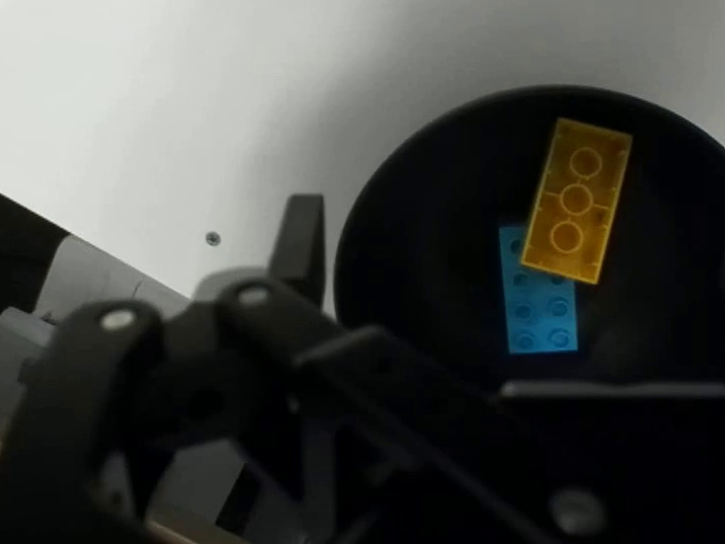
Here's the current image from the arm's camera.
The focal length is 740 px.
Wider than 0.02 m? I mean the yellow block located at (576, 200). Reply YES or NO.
YES

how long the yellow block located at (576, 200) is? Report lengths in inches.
2.4 in

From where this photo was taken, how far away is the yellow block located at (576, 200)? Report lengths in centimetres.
29.6 cm

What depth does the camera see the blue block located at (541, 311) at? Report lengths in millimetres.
340 mm

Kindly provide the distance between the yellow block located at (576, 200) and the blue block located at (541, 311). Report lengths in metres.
0.068 m

